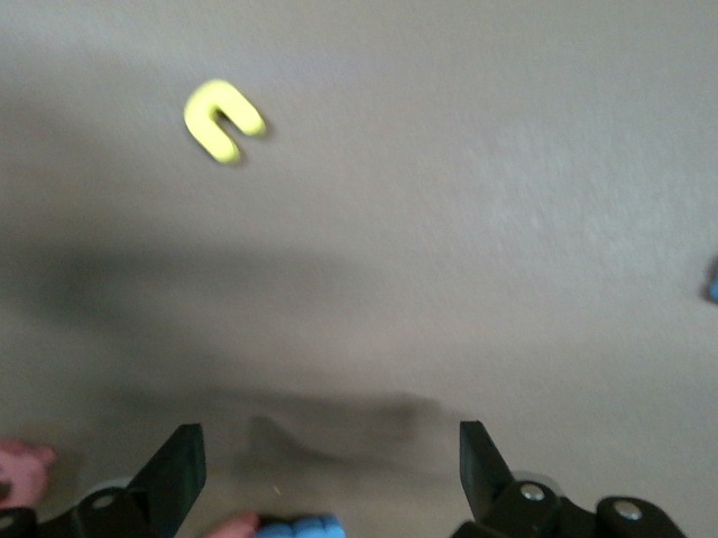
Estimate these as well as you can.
What's the camera's distance to the point at (43,441)?
(A) 0.120 m
(B) 0.181 m
(C) 0.274 m
Answer: (B)
Guess how far the point at (309,219) is from the lens.
(A) 0.171 m
(B) 0.315 m
Answer: (A)
How long would a straight line from the point at (373,278) to the point at (175,457) be?
(A) 0.091 m
(B) 0.047 m
(C) 0.176 m
Answer: (A)
Along the viewing direction, how far away is the point at (699,210)?
(A) 0.614 m
(B) 0.085 m
(C) 0.318 m
(D) 0.165 m
Answer: (D)
Depth of the point at (373,278) from the viewer?
(A) 0.095 m
(B) 0.172 m
Answer: (B)
Distance of the point at (516,356) from the lens?
(A) 0.171 m
(B) 0.290 m
Answer: (A)
quick check: the point at (175,457) or the point at (233,92) closer to cam?
(A) the point at (233,92)
(B) the point at (175,457)
Answer: (B)
